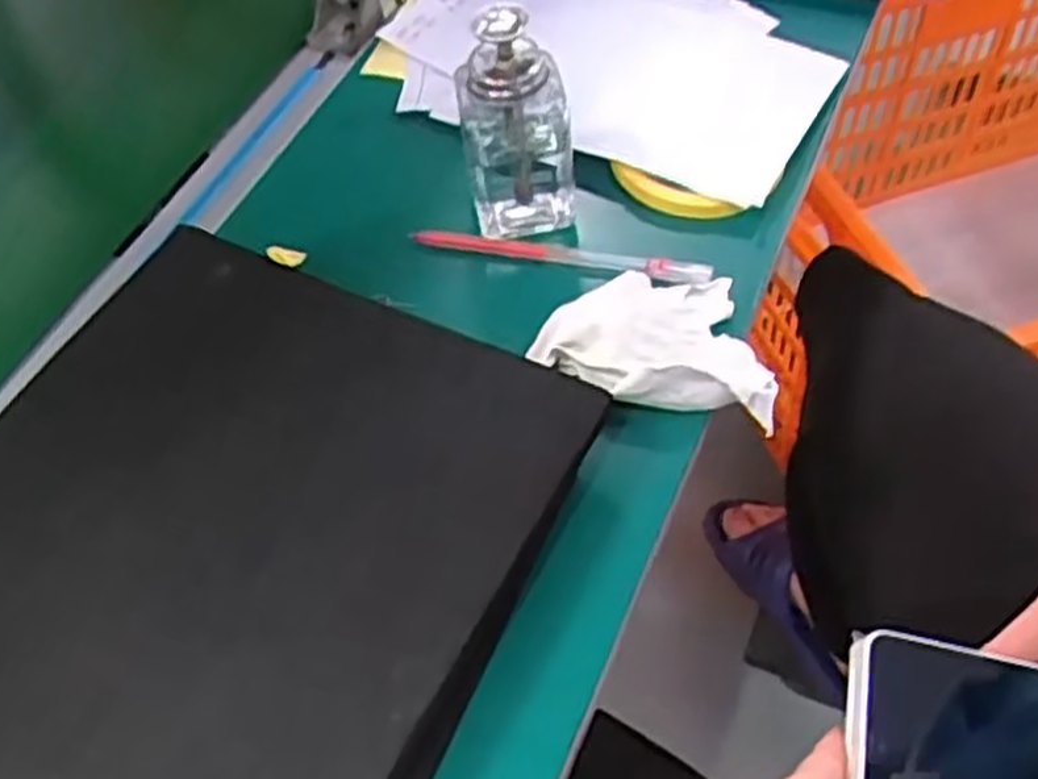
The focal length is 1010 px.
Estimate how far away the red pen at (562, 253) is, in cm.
53.3
